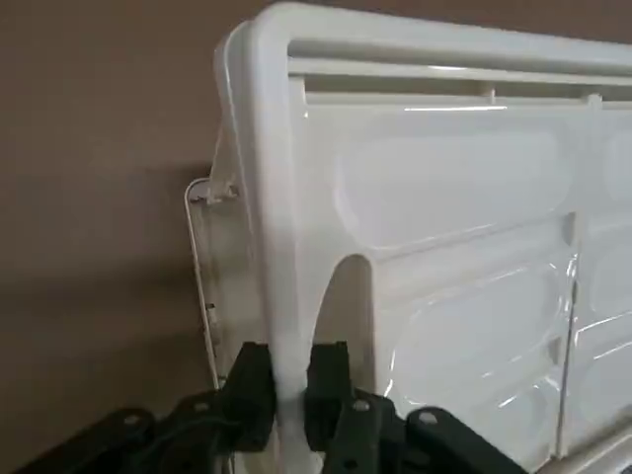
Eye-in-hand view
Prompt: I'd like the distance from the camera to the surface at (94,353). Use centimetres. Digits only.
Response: 28.8

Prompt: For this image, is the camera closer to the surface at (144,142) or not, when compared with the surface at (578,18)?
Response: yes

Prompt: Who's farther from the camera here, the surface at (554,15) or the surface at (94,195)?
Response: surface at (554,15)

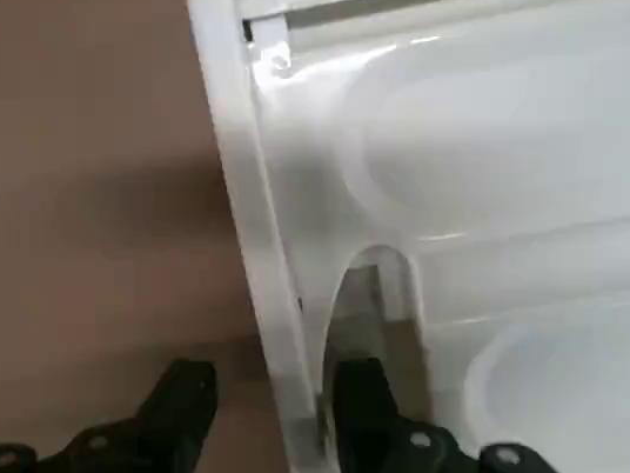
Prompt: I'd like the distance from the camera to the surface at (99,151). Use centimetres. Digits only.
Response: 15.7

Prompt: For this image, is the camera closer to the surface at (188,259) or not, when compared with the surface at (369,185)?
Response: no

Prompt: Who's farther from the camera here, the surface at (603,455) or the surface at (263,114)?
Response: surface at (603,455)

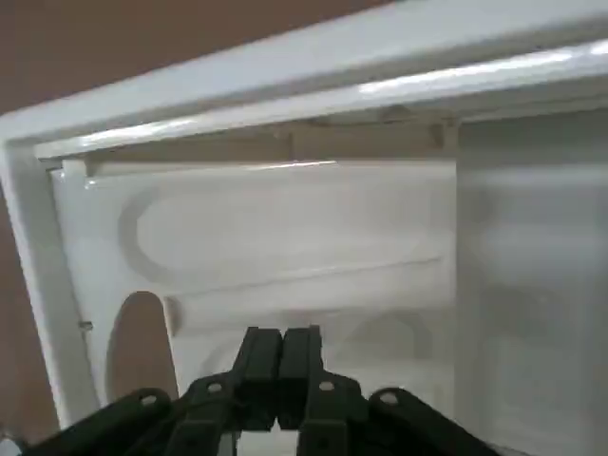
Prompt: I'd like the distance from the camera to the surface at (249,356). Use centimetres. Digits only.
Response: 12.1

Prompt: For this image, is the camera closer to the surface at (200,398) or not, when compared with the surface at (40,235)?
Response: yes

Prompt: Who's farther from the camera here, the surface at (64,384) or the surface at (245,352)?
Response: surface at (64,384)

